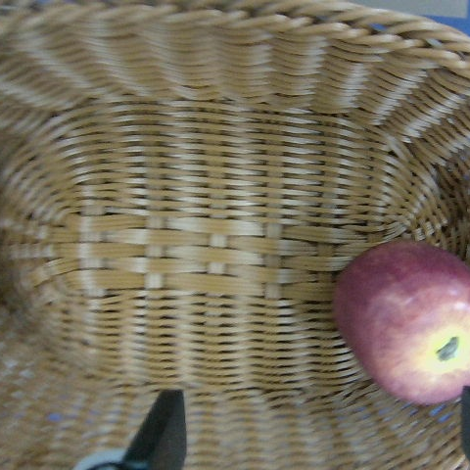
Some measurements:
[request] gripper right or left of the red apple?
[reply] left
[request] Along the camera's axes, how far is it from the red apple at (418, 318) to the wicker basket at (185, 162) in each of left/right, up/down and forward/back? Round it.
[reply] 4 inches to the left, then 3 inches up, then 2 inches forward
